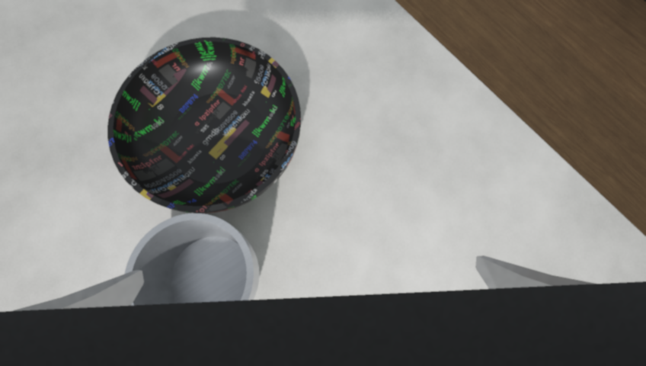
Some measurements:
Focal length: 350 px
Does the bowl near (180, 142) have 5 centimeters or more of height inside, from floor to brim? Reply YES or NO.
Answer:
NO.
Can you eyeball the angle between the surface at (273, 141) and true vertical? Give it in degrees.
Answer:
61
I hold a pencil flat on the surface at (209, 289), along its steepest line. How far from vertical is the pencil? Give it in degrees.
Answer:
90
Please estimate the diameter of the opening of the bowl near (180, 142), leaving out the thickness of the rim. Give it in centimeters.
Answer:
11
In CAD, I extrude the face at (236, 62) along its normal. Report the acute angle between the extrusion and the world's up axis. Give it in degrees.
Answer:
57
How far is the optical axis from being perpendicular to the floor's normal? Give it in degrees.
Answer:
74
